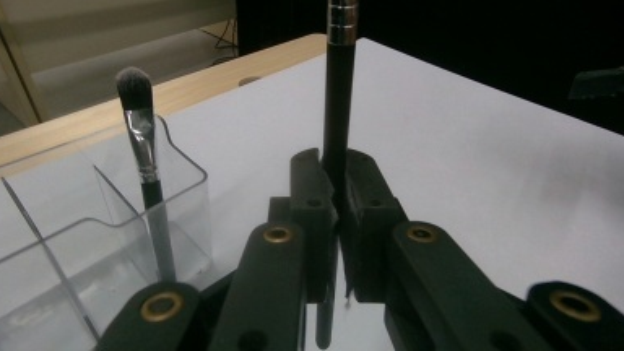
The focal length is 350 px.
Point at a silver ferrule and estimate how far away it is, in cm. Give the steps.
Location: (138, 117)
Endpoints: (138, 111), (145, 182)
Span in the image = √((145 - 138)² + (182 - 111)²) = 71 px
Physical span ≈ 4.3 cm
Depth = focal length · physical span / span in the image = 350 · 4.3 / 71 = 21.2 cm
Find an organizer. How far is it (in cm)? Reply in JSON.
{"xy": [52, 257], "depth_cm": 15.0}
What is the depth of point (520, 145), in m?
0.418
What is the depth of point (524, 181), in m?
0.368
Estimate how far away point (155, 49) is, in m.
1.850
